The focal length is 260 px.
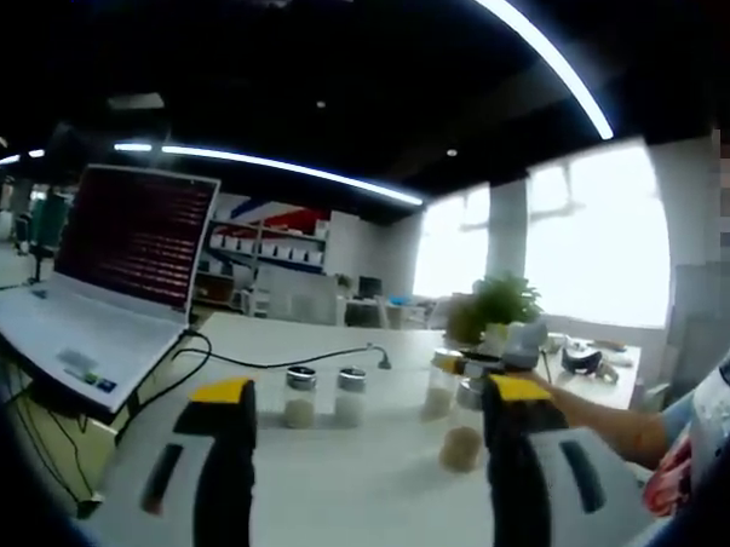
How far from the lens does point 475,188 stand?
131.05 inches

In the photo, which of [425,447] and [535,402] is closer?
[535,402]

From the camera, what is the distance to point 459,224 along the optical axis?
3649 mm

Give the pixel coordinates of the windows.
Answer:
(595, 237)

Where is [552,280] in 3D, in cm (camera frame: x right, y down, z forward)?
(194.6, 7.5, 210.1)

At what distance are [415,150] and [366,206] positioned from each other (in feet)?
8.845

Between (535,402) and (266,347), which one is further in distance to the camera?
(266,347)

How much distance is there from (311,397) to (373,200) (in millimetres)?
5214

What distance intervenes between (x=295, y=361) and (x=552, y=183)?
303.8 cm

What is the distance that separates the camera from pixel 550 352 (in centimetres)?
97.1

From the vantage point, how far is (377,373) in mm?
634

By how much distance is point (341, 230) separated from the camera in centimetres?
541.3

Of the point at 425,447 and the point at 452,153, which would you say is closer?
the point at 425,447

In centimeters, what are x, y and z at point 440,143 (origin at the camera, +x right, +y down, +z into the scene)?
(90.5, -158.0, 268.7)

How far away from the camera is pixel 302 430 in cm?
31.4

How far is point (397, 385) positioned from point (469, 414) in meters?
0.328

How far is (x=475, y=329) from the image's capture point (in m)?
1.107

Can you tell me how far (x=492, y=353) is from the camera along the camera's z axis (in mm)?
956
